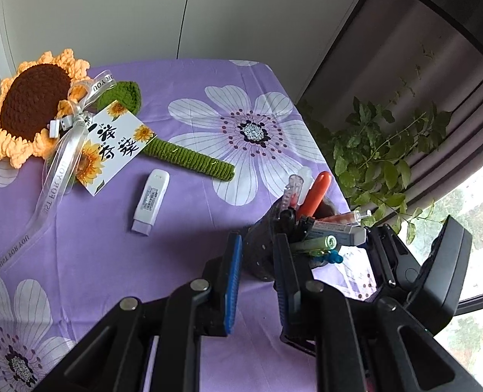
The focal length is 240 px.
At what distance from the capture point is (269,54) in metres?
0.678

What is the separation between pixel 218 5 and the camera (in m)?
0.462

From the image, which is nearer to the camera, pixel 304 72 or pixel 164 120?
pixel 164 120

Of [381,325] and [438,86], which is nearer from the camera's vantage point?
[381,325]

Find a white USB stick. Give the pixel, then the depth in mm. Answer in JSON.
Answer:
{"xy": [151, 202], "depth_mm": 245}

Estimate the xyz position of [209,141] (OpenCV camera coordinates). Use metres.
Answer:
(-0.046, -0.076, 0.323)

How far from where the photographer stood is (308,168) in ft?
1.113

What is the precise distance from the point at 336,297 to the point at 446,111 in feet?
2.288

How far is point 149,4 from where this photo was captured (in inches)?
15.60

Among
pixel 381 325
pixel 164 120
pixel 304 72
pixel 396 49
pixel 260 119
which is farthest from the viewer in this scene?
pixel 304 72

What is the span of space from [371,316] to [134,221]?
0.235 metres

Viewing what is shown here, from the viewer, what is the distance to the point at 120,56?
500mm

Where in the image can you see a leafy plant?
[381, 162]

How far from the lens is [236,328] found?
8.71 inches

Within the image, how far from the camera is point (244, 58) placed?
2.176 ft

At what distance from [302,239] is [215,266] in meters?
0.091

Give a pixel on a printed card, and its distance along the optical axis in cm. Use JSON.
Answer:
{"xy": [114, 147], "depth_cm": 24.7}

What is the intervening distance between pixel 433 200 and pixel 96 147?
2.657 feet

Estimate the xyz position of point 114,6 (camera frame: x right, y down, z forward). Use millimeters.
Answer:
(-322, -444, 359)

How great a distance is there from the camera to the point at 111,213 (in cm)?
24.1

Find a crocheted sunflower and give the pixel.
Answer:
[36,106]
